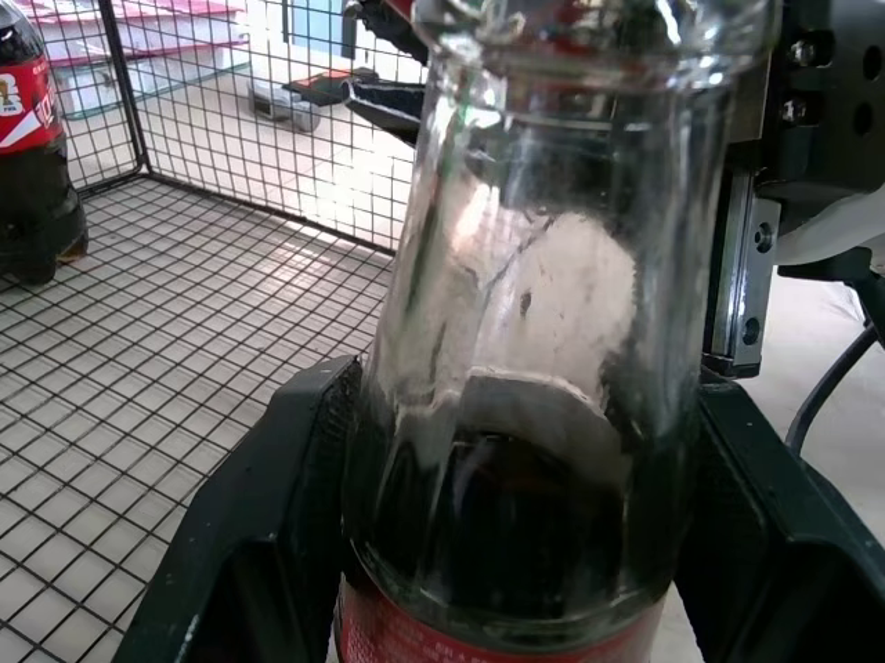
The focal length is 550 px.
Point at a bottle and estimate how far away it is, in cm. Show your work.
Position in the image: (42, 210)
Edge pixels: (44, 53), (44, 283)
Apparent size = 283 − 53 = 230 px
Real size ≈ 10.7 cm
Depth = focal length × real size ÷ apparent size = 550 × 10.7 ÷ 230 = 25.6 cm
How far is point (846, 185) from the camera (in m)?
0.102
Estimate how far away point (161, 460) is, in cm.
20.2
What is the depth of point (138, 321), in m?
0.260
